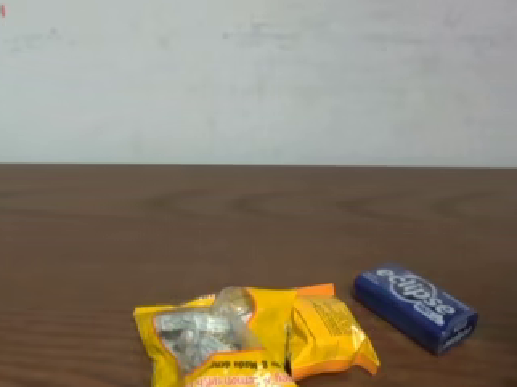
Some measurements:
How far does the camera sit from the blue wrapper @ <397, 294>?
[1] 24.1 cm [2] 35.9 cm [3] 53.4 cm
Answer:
2
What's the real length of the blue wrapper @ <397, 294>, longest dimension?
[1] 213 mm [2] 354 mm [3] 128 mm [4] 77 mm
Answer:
4
